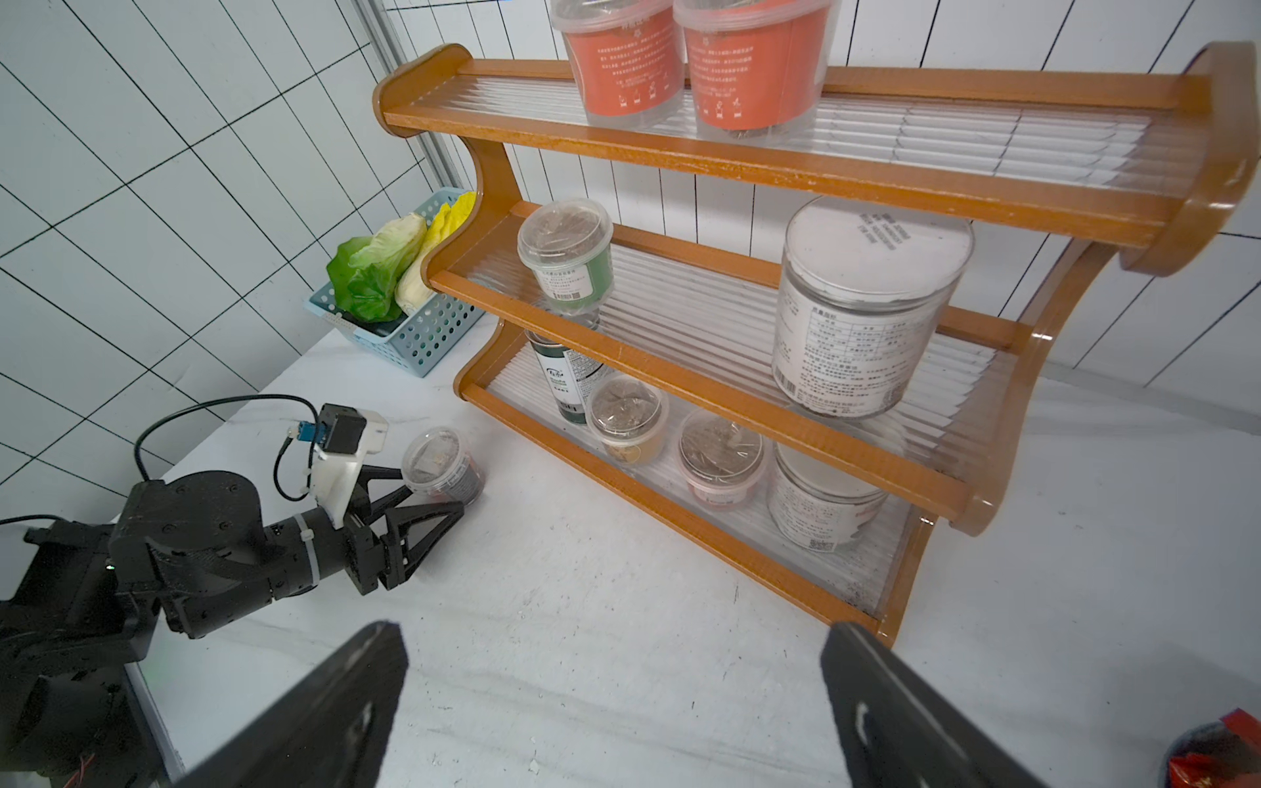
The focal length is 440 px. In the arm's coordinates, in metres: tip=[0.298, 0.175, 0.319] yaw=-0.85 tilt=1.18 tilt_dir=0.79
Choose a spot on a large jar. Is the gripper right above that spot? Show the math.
Large jar: pixel (873, 261)
Where the gripper would land: (684, 755)
Gap right in the picture ≈ 0.121 m
Gap up in the picture ≈ 0.165 m
Picture right, in the arm's axes = (cos(yaw), sin(yaw)) = (cos(-0.85), sin(-0.85)) = (0.660, -0.751)
Picture up, in the arm's axes = (-sin(yaw), cos(yaw)) = (0.751, 0.660)
Move = gap right × picture right + gap up × picture up = 0.121 × (0.660, -0.751) + 0.165 × (0.751, 0.660) = (0.204, 0.018) m
Target = tip + move = (0.298, 0.175) + (0.204, 0.018) = (0.502, 0.193) m
Length of the move = √(0.204² + 0.018²) = 0.205 m
Lined up (within 0.02 m)? 0.205 ≥ 0.02, so no
